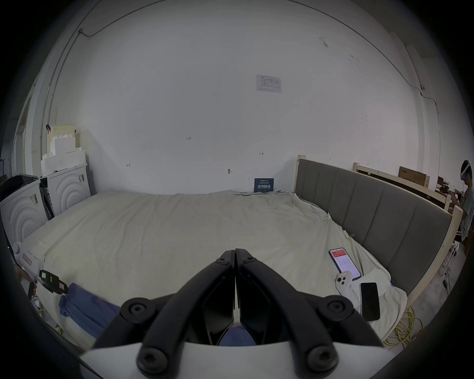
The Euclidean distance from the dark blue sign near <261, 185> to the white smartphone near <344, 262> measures 37 in.
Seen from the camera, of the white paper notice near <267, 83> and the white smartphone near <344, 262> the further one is the white paper notice.
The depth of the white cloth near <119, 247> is 17 in.
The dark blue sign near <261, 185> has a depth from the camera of 48 in.
